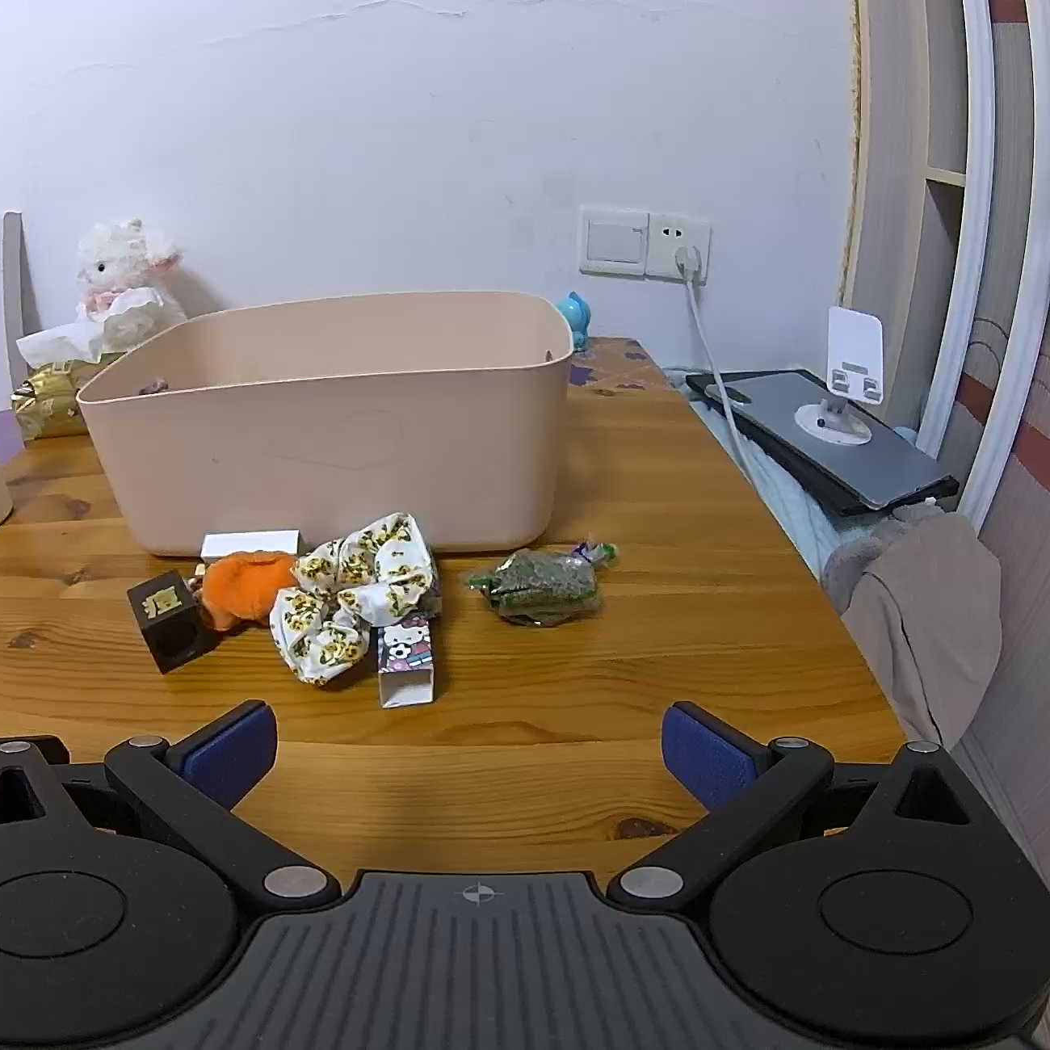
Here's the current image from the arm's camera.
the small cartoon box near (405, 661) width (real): 0.024 metres.
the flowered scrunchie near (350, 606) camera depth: 0.263 metres.
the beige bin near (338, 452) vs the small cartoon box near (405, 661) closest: The small cartoon box.
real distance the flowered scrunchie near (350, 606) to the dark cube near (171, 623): 0.095 metres.
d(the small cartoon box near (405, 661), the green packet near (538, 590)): 0.075 metres.
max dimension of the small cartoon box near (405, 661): 0.037 metres.
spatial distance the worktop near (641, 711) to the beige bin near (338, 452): 0.192 metres.
